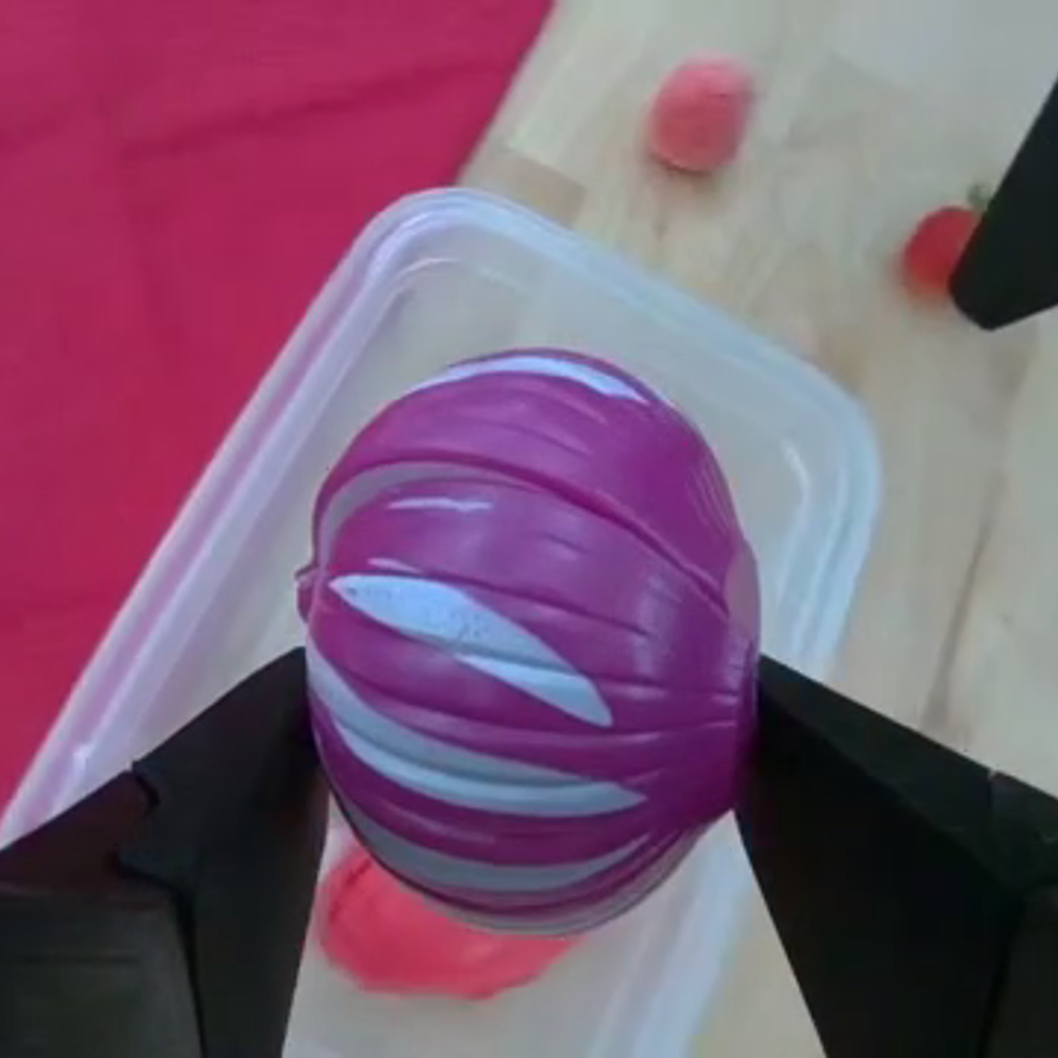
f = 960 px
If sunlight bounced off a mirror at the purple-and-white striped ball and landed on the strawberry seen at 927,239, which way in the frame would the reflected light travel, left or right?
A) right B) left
A)
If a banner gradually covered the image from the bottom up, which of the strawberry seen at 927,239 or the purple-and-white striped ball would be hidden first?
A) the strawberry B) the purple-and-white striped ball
B)
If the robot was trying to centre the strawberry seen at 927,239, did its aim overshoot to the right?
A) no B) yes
A)
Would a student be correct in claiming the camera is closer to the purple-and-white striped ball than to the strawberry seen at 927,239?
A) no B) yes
B)
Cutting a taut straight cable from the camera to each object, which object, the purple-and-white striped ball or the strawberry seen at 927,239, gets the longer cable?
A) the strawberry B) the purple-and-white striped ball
A)
